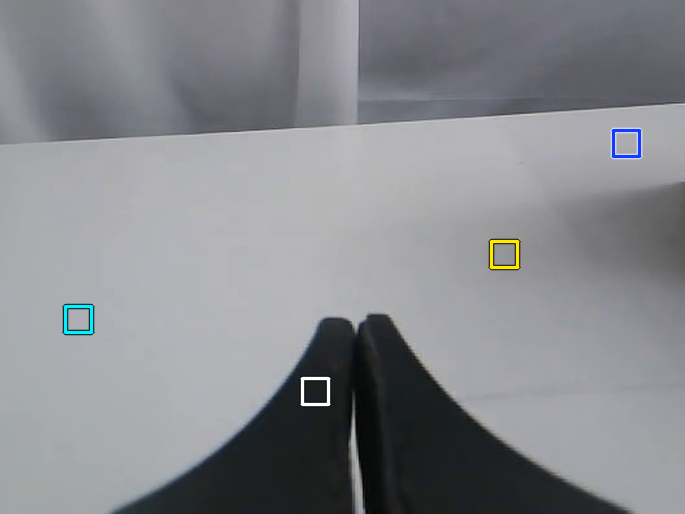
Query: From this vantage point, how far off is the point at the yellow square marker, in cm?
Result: about 45.6 centimeters
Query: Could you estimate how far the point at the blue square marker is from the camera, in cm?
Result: about 58.0 centimeters
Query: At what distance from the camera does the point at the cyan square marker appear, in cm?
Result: about 42.2 centimeters
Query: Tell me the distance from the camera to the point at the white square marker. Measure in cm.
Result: about 8.9 centimeters
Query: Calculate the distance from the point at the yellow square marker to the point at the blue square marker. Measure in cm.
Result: about 21.6 centimeters
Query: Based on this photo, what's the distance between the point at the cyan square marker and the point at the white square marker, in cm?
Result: about 37.4 centimeters
